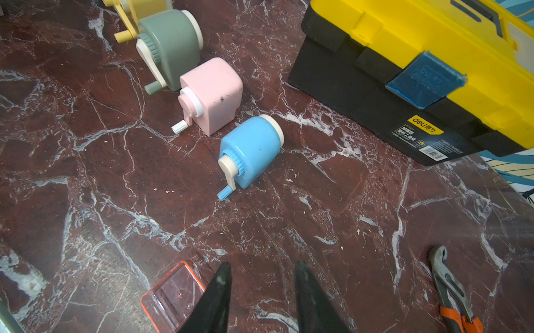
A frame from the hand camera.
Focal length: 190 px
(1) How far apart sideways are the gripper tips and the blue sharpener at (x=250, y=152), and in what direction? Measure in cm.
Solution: Around 1.5 cm left.
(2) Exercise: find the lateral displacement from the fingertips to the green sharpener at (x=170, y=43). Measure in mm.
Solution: Best guess: 119 mm left.
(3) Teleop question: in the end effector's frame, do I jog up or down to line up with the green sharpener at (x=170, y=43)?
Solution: Move up.
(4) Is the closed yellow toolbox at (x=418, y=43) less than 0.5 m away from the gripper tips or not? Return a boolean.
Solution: True
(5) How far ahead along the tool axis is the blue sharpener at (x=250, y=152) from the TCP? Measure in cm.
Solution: Approximately 12.9 cm.
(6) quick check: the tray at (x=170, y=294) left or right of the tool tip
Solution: From what I can see, left.
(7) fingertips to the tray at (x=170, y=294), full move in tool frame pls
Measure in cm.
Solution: Go 10.7 cm left, 13.5 cm down and 6.8 cm forward.
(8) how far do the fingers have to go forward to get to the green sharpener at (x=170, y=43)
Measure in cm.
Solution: That'd be 21.2 cm.
